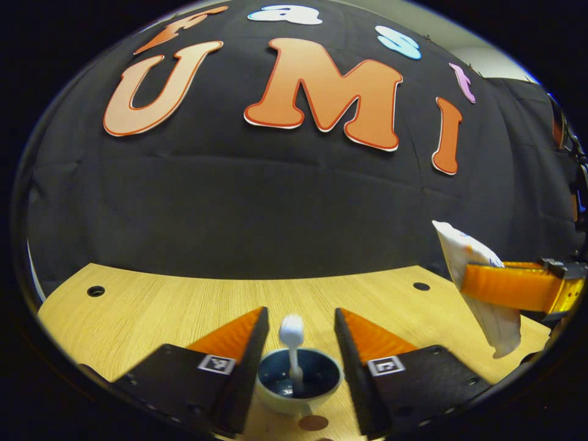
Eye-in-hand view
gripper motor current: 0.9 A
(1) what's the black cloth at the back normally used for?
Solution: it's normally used as a backdrop to cover or hide what's behind it.
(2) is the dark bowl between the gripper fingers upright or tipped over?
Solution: it's upright
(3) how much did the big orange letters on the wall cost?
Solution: can't tell from the photo
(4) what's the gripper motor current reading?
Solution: 0.9 A
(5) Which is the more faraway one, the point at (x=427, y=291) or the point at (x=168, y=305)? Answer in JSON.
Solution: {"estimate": "point at (x=427, y=291)"}
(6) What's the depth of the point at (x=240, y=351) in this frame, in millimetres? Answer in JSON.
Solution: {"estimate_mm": 80}
